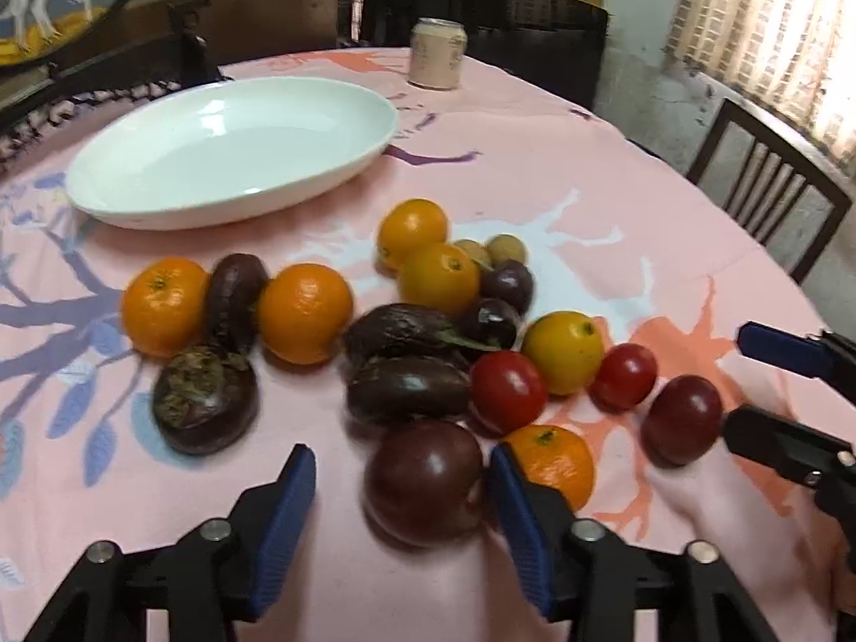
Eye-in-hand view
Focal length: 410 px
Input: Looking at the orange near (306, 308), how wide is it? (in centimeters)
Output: Around 3.4 cm.
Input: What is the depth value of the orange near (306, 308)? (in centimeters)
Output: Around 14.7 cm.
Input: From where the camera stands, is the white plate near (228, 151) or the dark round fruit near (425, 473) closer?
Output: The dark round fruit.
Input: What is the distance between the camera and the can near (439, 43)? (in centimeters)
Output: Around 38.2 cm.
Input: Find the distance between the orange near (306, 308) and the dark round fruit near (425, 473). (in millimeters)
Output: Around 75 mm.
